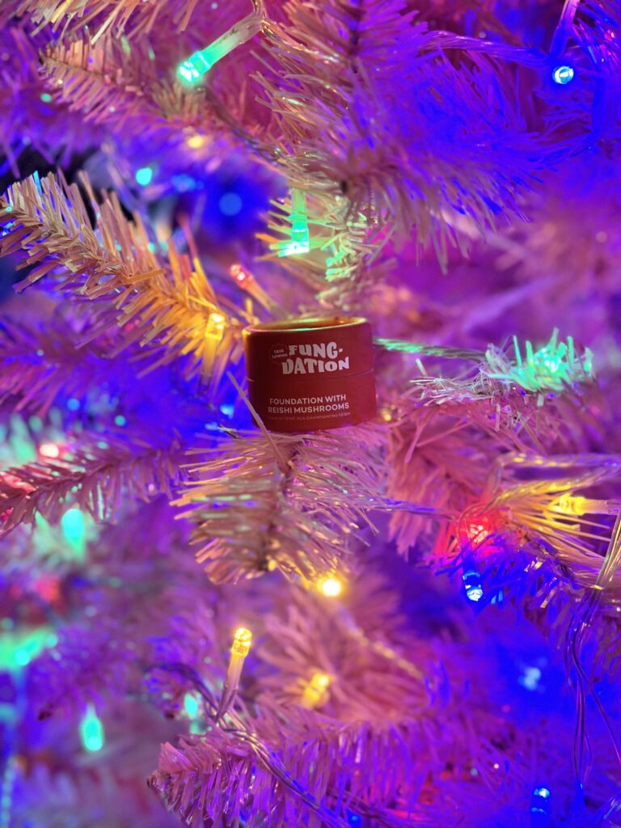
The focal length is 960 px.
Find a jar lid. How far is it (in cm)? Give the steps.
Position in the image: (311, 373)
Endpoints: (247, 369), (374, 376)
Span in pixels = sqrt((374 - 247)**2 + (376 - 369)**2) = 127 px
Physical span ~ 4.2 cm
Depth = focal length * physical span / span in pixels = 960 * 4.2 / 127 = 31.7 cm
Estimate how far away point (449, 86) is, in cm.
30.6
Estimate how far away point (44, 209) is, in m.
0.305
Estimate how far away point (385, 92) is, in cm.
29.9
